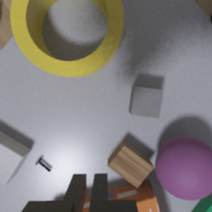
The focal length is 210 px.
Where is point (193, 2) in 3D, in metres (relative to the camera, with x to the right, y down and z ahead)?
(0.098, -0.117, 0.242)

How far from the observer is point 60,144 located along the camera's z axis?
0.26 metres

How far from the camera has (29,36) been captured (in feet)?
0.66

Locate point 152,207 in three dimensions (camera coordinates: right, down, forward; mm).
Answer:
(50, 108, 224)

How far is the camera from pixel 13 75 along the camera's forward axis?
25.3 centimetres

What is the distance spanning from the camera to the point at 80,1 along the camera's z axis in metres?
0.24

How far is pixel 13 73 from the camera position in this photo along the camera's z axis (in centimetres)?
25.3

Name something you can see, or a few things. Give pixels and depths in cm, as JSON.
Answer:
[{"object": "ball", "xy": [187, 168], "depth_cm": 19.7}, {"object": "bolt", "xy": [42, 165], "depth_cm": 25.8}, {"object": "block", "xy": [130, 164], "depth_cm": 23.8}]

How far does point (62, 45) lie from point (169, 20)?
12.5cm

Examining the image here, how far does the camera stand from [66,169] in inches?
10.42

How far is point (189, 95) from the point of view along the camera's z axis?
0.25 metres

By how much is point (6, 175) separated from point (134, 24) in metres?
0.22

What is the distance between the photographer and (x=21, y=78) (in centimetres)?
25.4
